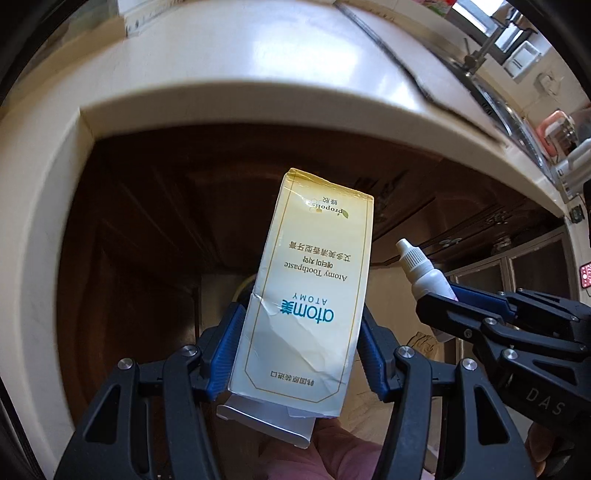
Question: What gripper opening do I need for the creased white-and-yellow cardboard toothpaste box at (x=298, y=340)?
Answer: About 2 in

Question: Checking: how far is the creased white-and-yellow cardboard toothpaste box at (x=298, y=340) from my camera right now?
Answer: About 4 in

